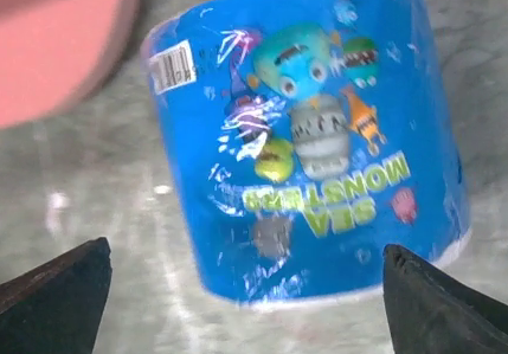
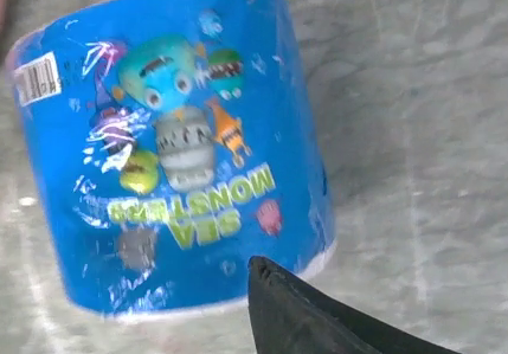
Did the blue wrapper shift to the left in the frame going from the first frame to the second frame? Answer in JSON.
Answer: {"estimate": "yes"}
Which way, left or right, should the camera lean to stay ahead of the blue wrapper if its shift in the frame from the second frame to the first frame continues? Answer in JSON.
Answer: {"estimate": "right"}
